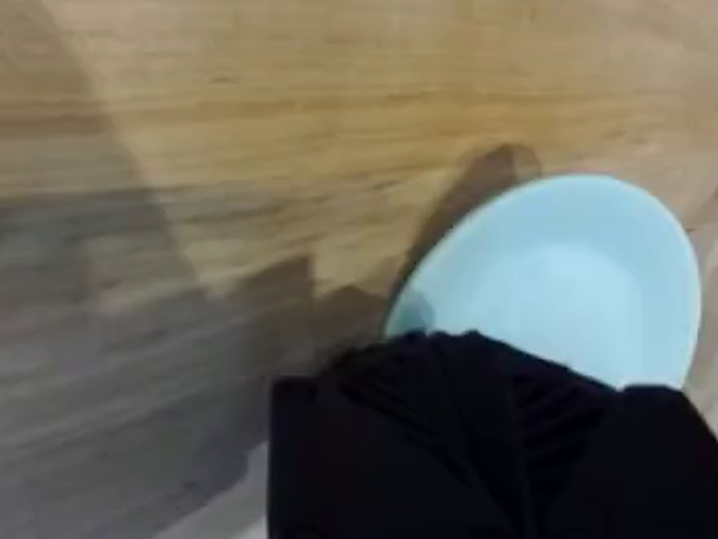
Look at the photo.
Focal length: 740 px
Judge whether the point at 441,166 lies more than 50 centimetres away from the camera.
no
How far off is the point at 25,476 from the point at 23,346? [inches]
1.0 inches or so.
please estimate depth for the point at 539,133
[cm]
24.6 centimetres from the camera.
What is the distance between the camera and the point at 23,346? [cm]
11.2 centimetres from the camera.
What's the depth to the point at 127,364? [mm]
Depth: 132 millimetres.
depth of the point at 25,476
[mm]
120 millimetres or so.
